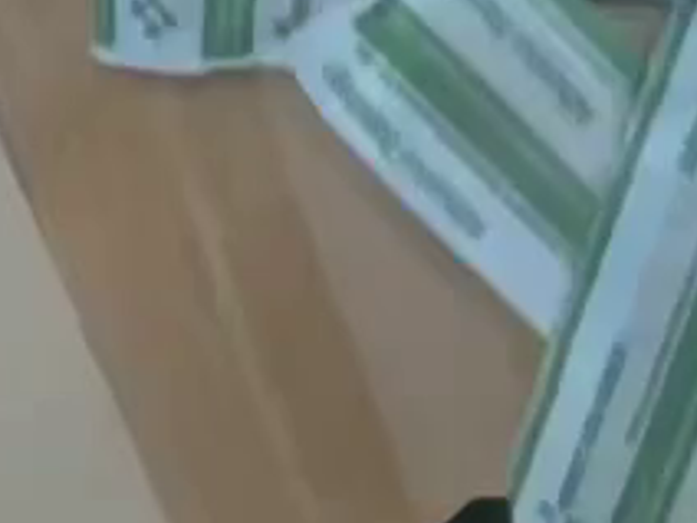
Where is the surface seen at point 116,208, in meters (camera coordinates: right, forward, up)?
(-0.032, 0.157, 0.007)

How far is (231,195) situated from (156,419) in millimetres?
34

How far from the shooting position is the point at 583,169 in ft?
0.444

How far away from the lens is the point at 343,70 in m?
0.140

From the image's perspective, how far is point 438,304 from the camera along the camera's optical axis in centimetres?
14.7

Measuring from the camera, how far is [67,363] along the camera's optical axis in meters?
0.161

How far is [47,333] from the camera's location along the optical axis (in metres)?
0.161

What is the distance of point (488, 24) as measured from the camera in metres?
0.136

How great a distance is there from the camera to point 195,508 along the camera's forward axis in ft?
0.519

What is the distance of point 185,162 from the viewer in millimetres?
154

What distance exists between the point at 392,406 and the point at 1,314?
5.9 centimetres

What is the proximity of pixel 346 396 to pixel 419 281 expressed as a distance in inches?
0.77

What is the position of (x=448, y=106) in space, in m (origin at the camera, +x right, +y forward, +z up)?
(0.013, 0.137, 0.019)

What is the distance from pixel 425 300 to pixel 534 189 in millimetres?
23

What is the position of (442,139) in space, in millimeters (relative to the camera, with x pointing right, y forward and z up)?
(12, 138, 15)

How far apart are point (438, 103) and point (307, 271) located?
0.031m

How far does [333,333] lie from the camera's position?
0.151m
